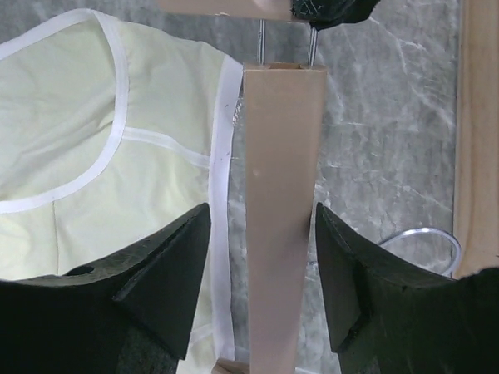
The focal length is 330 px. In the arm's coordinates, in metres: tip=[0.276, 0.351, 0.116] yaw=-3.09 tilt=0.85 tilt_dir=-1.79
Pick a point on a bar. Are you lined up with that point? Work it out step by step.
Bar: at (279, 141)
Where the gripper would land if it went straight down: (260, 213)
Error right in the picture ≈ -0.001 m
Error up in the picture ≈ 0.031 m
Picture right, in the arm's axes = (cos(yaw), sin(yaw)) = (cos(-3.09), sin(-3.09)) = (-0.999, -0.052)
Picture up, in the arm's axes = (-sin(yaw), cos(yaw)) = (0.052, -0.999)
Move = error right · picture right + error up · picture up = -0.001 · (-0.999, -0.052) + 0.031 · (0.052, -0.999) = (0.003, -0.031) m
Goal = tip + move = (0.276, 0.351) + (0.003, -0.031) = (0.279, 0.320) m
Distance to move = √(0.003² + (-0.031)²) = 0.031 m
Lined up (within 0.02 m)? 0.031 ≥ 0.02, so no
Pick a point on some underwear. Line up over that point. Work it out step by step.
Underwear: at (84, 141)
Where the gripper would land if it went straight down: (260, 213)
Error right in the picture ≈ -0.097 m
Error up in the picture ≈ 0.035 m
Picture right, in the arm's axes = (cos(yaw), sin(yaw)) = (cos(-3.09), sin(-3.09)) = (-0.999, -0.052)
Picture up, in the arm's axes = (-sin(yaw), cos(yaw)) = (0.052, -0.999)
Move = error right · picture right + error up · picture up = -0.097 · (-0.999, -0.052) + 0.035 · (0.052, -0.999) = (0.099, -0.030) m
Goal = tip + move = (0.276, 0.351) + (0.099, -0.030) = (0.375, 0.321) m
Distance to move = √(0.099² + (-0.030)²) = 0.103 m
Already lined up (within 0.02 m)? 0.103 ≥ 0.02, so no
